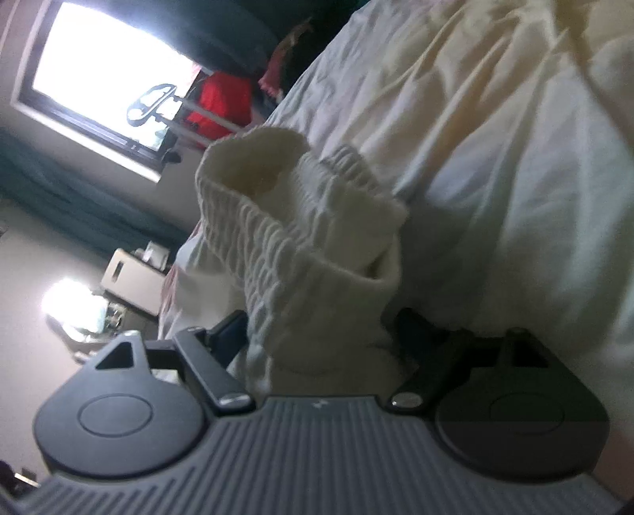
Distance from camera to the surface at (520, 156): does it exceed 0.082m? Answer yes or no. yes
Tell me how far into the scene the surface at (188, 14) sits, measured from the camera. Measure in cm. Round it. 98
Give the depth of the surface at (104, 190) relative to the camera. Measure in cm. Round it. 157
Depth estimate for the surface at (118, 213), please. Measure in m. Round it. 1.64
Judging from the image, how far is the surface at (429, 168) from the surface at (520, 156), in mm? 59
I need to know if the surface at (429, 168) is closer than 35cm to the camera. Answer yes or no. yes
